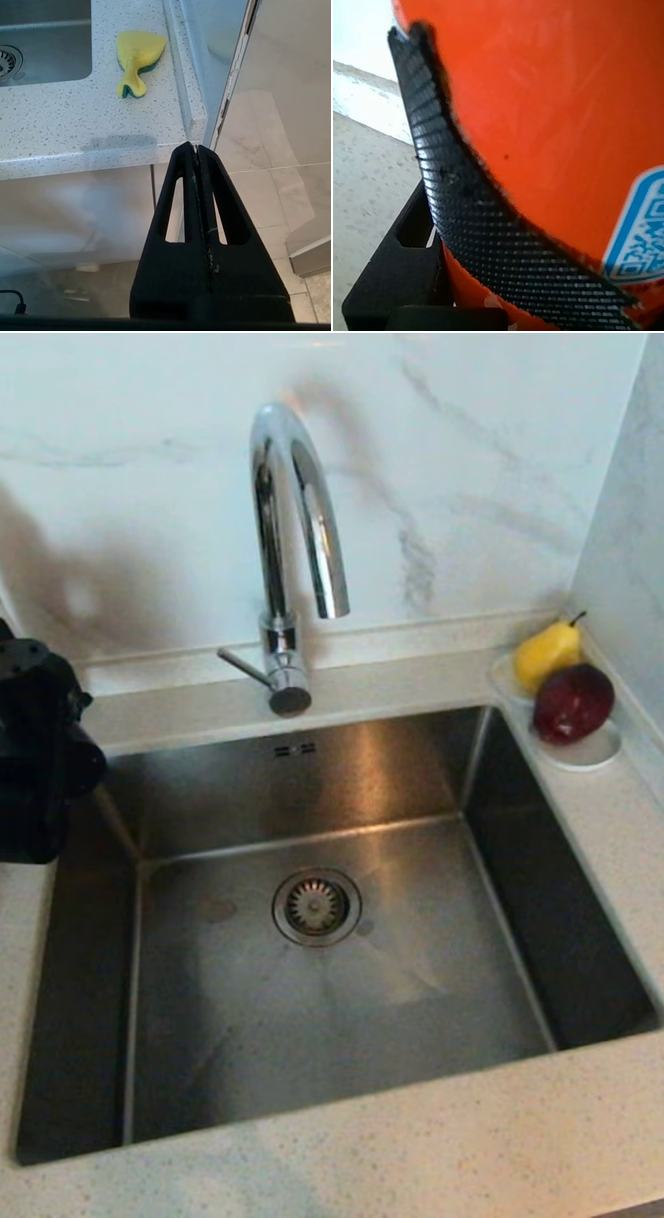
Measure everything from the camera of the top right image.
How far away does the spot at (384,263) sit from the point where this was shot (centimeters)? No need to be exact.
Somewhere near 9 cm.

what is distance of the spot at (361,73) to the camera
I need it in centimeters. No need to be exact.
Somewhere near 26 cm.

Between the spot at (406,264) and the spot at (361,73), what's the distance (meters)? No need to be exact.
Close to 0.21 m.

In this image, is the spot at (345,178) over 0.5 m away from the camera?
nope

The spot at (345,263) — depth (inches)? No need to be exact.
Maybe 8 in.

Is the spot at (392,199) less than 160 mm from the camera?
nope

